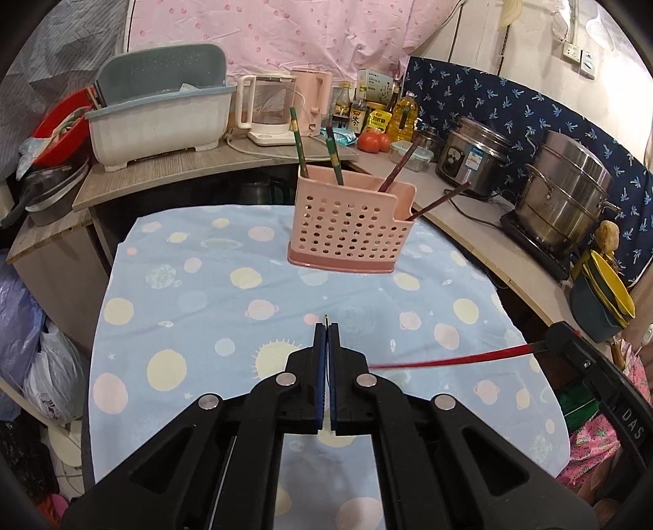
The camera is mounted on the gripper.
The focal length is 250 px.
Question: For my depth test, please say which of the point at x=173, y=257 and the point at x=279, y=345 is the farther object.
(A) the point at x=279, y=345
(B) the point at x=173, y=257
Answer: B

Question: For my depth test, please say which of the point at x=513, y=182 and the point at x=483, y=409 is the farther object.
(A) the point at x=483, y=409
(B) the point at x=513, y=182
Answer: B

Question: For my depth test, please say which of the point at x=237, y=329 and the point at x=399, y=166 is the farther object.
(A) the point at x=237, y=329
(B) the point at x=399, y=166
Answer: B

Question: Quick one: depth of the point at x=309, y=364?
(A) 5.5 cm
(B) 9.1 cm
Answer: B

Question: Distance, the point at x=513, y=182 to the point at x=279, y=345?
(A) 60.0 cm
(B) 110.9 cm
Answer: B

